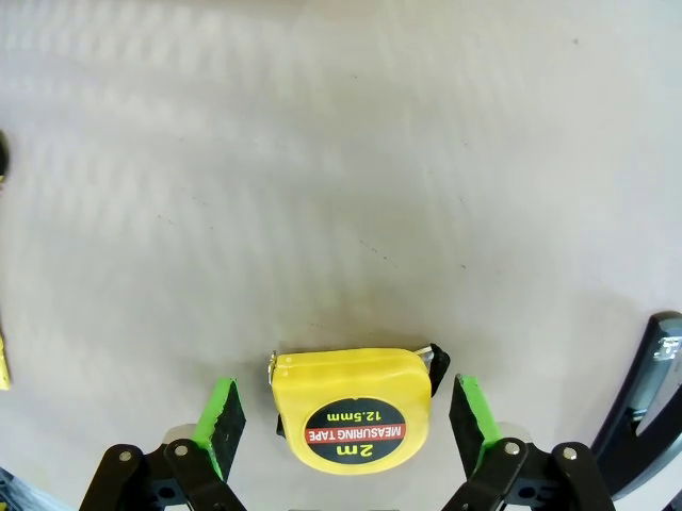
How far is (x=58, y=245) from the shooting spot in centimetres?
14.6

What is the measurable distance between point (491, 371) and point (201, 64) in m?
0.16

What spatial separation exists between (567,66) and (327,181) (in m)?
0.09

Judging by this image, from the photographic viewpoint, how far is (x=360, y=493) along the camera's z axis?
183 mm

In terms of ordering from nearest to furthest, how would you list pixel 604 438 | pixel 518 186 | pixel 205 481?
pixel 205 481, pixel 518 186, pixel 604 438

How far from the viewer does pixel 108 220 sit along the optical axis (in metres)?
0.14

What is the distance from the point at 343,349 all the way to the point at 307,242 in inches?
1.78

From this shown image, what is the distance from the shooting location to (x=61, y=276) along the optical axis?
0.500ft

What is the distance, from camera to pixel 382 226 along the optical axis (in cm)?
13.0

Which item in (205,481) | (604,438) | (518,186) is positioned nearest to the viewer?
(205,481)

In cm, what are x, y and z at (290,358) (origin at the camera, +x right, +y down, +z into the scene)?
(-1.6, 3.4, 14.4)

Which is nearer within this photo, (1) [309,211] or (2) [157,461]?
(2) [157,461]

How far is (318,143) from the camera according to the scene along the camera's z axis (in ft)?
0.40

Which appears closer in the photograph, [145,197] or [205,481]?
[205,481]

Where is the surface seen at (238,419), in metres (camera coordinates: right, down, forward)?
(-0.033, 0.053, 0.126)

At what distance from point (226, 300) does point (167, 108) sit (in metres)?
0.08

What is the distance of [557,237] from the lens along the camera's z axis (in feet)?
0.41

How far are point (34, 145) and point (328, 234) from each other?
0.449ft

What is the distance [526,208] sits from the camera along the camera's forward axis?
12.2 centimetres

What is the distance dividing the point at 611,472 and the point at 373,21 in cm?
24.7

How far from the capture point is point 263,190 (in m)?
0.13

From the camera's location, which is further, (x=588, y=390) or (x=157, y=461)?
(x=588, y=390)

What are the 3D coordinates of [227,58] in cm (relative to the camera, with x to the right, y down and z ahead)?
(-3.5, -7.0, 11.4)
